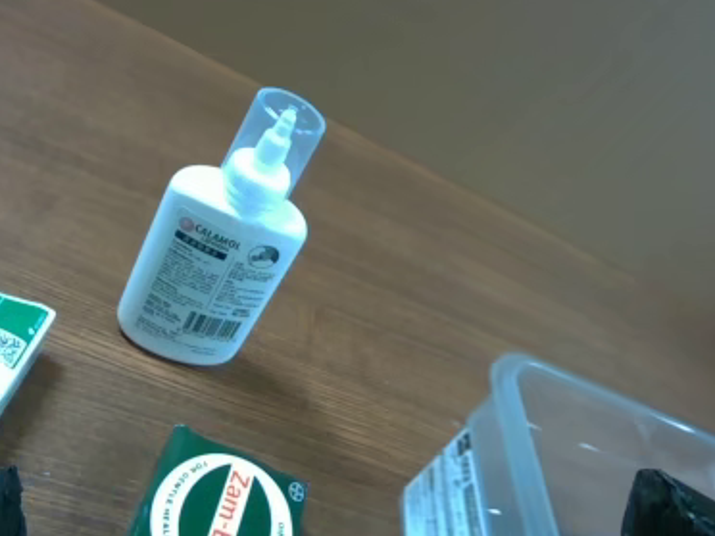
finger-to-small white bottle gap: 177 millimetres
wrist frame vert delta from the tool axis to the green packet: 109 millimetres down
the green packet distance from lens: 231 millimetres
